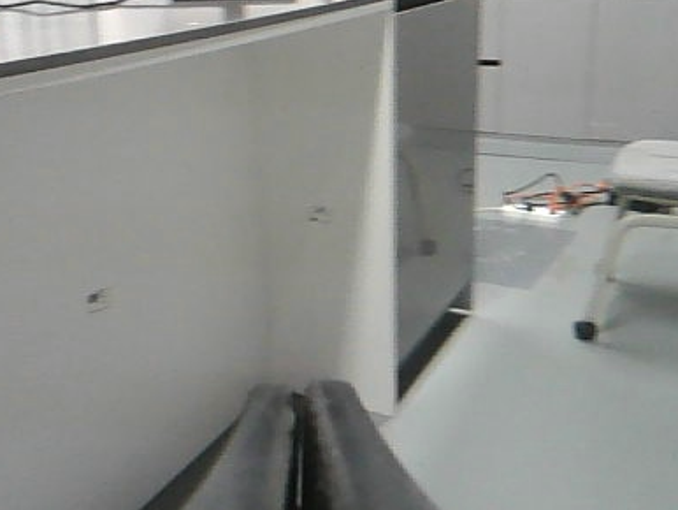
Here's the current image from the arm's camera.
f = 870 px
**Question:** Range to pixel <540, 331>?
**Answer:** 236 centimeters.

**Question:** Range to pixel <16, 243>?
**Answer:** 127 centimeters.

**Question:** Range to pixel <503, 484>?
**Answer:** 171 centimeters.

